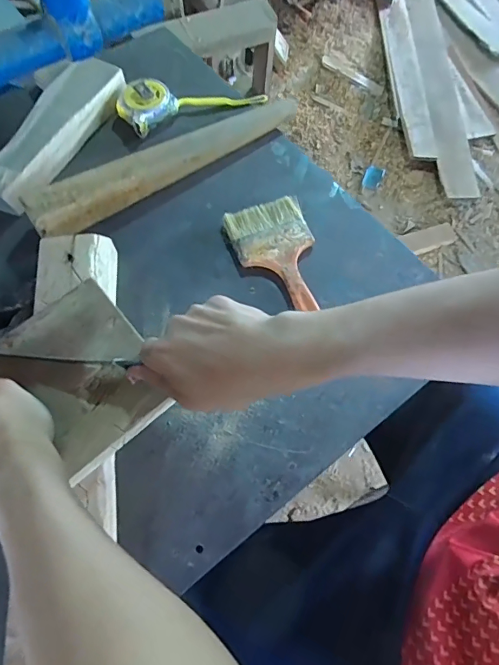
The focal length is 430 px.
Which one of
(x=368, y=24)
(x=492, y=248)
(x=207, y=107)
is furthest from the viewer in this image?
(x=368, y=24)

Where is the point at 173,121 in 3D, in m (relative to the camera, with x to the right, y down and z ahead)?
(-0.102, -0.283, 0.583)

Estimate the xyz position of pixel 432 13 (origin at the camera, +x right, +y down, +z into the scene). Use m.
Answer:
(0.805, -1.406, 1.917)

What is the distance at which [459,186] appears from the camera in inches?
60.84

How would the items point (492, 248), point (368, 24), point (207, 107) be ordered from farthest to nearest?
1. point (368, 24)
2. point (492, 248)
3. point (207, 107)

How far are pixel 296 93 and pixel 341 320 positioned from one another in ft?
5.714

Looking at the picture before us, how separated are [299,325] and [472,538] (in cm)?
27.2

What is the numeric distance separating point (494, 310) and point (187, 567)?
0.315 metres

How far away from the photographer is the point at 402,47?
5.899 feet

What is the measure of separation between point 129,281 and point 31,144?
0.209 meters

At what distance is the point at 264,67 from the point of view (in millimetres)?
1169

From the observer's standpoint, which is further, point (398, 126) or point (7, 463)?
point (398, 126)

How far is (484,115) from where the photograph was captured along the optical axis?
1.741 metres

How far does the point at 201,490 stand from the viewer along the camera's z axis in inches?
15.57

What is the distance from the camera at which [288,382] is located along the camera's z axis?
29.7 cm

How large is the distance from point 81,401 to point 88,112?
1.248ft

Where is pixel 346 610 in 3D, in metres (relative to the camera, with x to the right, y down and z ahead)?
(0.093, 0.267, 0.418)

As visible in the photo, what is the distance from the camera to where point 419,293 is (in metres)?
0.302

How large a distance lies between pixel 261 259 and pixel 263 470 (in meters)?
0.226

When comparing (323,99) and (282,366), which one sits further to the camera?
(323,99)

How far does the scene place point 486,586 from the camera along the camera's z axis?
0.366 metres

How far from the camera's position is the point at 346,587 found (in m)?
0.432

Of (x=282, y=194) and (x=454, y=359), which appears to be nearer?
(x=454, y=359)
